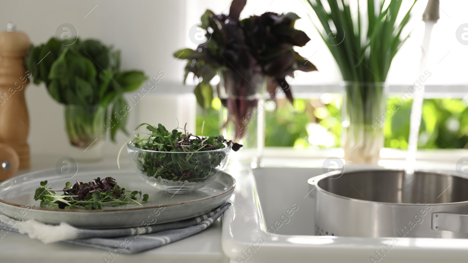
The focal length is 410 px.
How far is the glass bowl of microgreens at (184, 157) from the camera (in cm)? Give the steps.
Opposite edges: (127, 142), (225, 166)
Real size ~ 15.1 cm
Size in pixels = sqrt((225 - 127)**2 + (166 - 142)**2) = 101 px
Distance = focal length * real size / size in pixels = 410 * 15.1 / 101 = 61.3 cm
